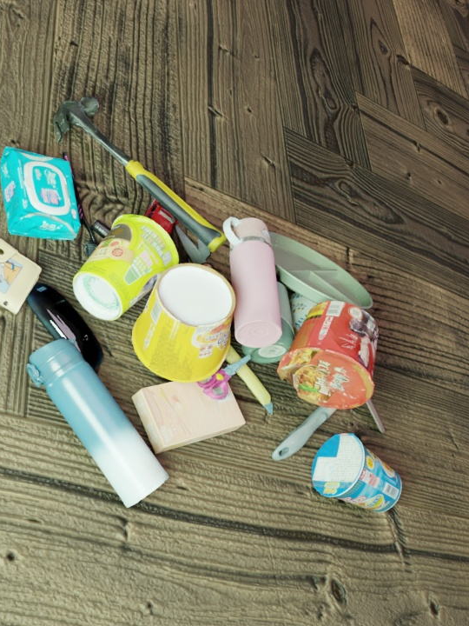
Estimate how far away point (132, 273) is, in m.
1.028
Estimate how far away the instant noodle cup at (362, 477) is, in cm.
118.0
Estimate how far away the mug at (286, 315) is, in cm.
122.9
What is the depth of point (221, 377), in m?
1.125
